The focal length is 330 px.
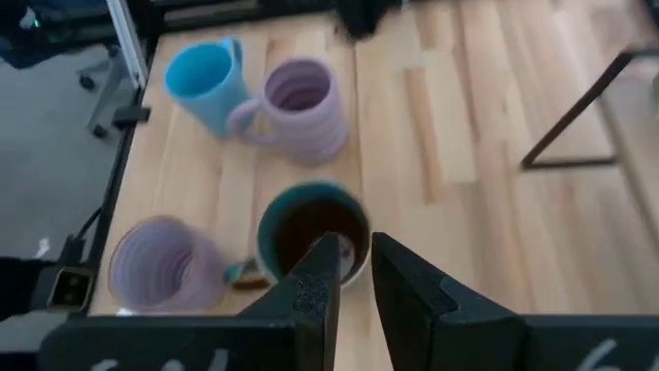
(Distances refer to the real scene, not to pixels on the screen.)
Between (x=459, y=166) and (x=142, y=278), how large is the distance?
0.37 meters

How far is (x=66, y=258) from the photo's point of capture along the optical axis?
15.18 inches

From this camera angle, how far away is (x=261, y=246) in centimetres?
28.0

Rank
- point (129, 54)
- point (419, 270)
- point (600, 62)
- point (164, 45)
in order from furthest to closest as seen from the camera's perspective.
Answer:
point (164, 45) > point (129, 54) > point (600, 62) > point (419, 270)

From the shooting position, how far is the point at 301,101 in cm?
39.9

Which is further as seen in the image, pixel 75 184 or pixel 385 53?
pixel 75 184

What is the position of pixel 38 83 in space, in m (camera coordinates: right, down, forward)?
(-1.586, -0.568, 1.824)

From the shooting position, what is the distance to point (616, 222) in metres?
0.35

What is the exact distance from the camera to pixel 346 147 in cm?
43.0

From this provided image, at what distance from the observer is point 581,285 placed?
32.8 centimetres

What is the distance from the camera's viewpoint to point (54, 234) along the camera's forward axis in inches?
55.79

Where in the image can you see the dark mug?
(312, 234)

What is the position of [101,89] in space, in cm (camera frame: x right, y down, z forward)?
(-116.8, -50.8, 171.9)

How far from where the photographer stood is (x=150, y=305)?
0.30 meters

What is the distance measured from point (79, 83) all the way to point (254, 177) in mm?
1890

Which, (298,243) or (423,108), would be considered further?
(423,108)

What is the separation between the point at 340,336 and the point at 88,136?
177.6cm

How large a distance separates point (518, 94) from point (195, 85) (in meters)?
0.41
